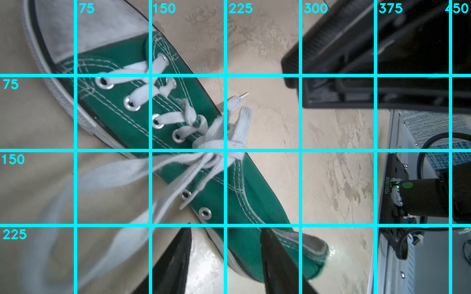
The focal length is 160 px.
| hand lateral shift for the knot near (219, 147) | left 3 mm |
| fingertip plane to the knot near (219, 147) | 18 mm |
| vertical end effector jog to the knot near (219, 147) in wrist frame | up 45 mm |
